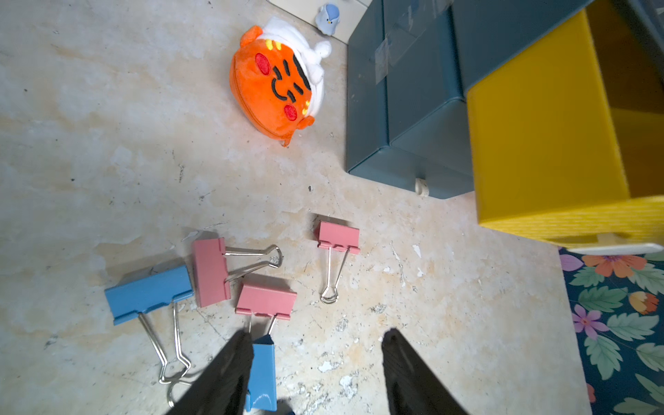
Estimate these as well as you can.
> Which edge of the image, right or left, is the pink binder clip at 213,278 closer to than the gripper is?
Left
> Would you need to add to the pink binder clip at 213,278's x-coordinate to reach the centre's x?
Yes
